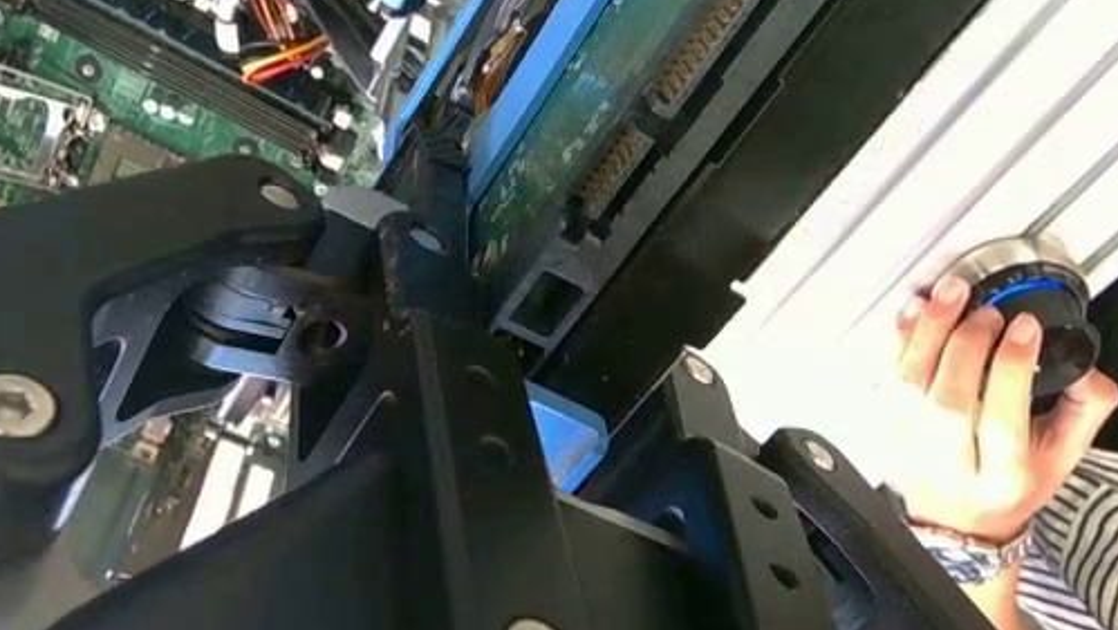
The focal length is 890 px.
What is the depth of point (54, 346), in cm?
7.2
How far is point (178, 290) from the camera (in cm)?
9.5
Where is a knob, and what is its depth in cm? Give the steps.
Location: (1020, 299)
Endpoints: (990, 240), (1082, 373)
Size in pixels = √((1082 − 990)² + (373 − 240)²) = 162 px
True size ≈ 7.4 cm
Depth = focal length × true size ÷ size in pixels = 890 × 7.4 ÷ 162 = 40.7 cm
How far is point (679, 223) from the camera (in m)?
0.11
